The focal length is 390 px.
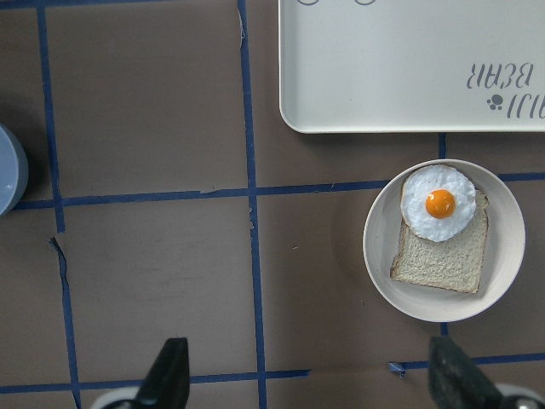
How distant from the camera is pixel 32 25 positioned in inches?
18.61

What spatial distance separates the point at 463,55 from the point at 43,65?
51.4 cm

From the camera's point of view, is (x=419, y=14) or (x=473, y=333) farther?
(x=473, y=333)

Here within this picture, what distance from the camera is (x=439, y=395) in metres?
0.137

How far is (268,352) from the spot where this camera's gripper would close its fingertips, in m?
0.376

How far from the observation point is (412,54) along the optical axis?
0.483 meters

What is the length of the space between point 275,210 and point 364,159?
12.8cm

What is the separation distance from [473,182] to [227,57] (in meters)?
0.337

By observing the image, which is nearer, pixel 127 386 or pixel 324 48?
pixel 324 48

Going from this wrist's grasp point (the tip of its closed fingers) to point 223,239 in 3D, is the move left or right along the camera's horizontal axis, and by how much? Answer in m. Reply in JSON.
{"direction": "left", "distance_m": 0.079}

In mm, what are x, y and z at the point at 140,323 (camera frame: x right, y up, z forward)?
(-174, -153, 505)

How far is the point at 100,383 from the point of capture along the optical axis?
0.510m

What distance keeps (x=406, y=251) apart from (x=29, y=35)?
1.736 feet

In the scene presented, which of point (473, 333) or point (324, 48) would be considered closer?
point (324, 48)

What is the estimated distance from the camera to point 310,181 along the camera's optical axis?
0.494 m

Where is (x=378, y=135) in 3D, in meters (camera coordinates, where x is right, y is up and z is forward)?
(0.127, 0.085, 0.491)

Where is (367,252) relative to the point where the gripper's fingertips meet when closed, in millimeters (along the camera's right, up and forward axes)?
(99, -1, 318)

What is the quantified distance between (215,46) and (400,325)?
42.2cm

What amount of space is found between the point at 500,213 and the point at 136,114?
465mm

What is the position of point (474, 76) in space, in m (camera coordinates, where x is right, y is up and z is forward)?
(0.246, 0.158, 0.486)

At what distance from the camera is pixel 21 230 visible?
492 mm

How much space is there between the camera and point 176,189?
0.492 m

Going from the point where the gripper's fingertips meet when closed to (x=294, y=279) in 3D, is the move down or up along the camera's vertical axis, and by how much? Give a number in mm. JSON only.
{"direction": "down", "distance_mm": 38}

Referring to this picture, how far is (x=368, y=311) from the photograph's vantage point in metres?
0.509

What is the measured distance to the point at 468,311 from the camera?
48.8 cm
